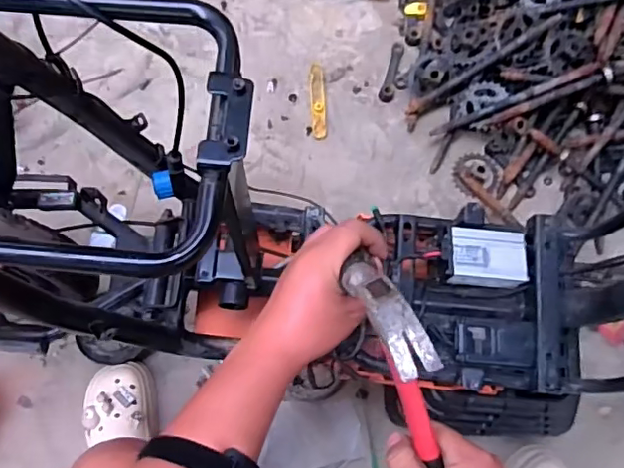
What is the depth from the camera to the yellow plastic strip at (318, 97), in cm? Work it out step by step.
Edge pixels: (317, 64), (319, 140)
Real size across the line of sight: about 14.6 cm
Apparent size = sqrt((319 - 317)^2 + (140 - 64)^2) = 76 px
Focal length: about 560 px
Distance from the camera = focal length * real size / apparent size = 560 * 14.6 / 76 = 107.6 cm
